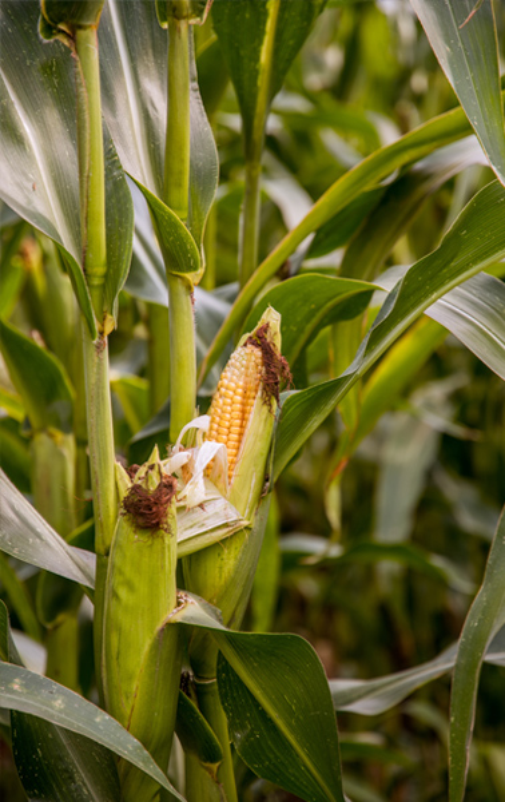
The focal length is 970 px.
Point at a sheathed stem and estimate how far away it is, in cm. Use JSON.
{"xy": [96, 294], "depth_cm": 62.2}
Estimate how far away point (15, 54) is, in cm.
64.5
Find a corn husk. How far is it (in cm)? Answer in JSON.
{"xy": [143, 628], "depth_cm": 60.3}
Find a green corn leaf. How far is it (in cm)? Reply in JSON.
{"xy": [340, 202], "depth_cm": 79.4}
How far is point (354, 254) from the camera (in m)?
0.852
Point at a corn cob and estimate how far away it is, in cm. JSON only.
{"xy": [246, 477], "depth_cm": 63.6}
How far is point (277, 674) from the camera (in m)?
0.626
